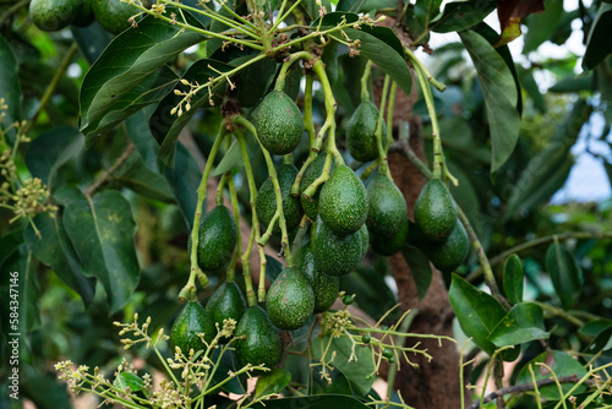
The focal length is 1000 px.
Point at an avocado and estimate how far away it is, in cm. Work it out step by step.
Location: (343, 202)
Endpoints: (343, 165), (344, 235)
Span in the image = √((344 - 343)² + (235 - 165)²) = 70 px
Real span ≈ 8.2 cm
Depth = focal length · real span / span in the image = 1000 · 8.2 / 70 = 117.1 cm
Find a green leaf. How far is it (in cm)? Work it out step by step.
Location: (496, 97)
Endpoints: (479, 34), (507, 159)
Span in the image = √((507 - 479)² + (159 - 34)²) = 128 px
Real span ≈ 19.2 cm
Depth = focal length · real span / span in the image = 1000 · 19.2 / 128 = 150.0 cm
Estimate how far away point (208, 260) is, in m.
1.276
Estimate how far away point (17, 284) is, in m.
1.803
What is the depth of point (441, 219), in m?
1.407
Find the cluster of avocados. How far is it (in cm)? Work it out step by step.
Location: (328, 235)
Endpoints: (171, 343), (438, 179)
Span in the image = √((438 - 171)² + (343 - 179)²) = 313 px
Real span ≈ 39.0 cm
Depth = focal length · real span / span in the image = 1000 · 39.0 / 313 = 124.6 cm
